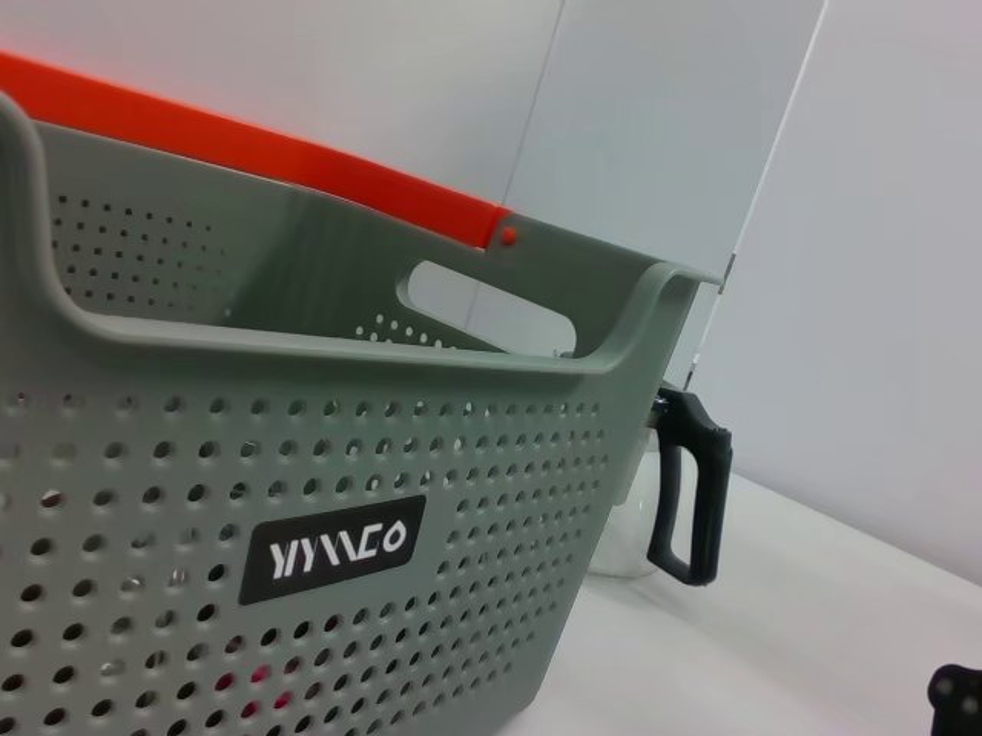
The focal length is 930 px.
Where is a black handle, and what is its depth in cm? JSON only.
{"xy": [683, 425], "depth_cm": 53.8}
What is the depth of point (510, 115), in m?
0.61
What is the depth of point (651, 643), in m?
0.50
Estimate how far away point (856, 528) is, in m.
0.89
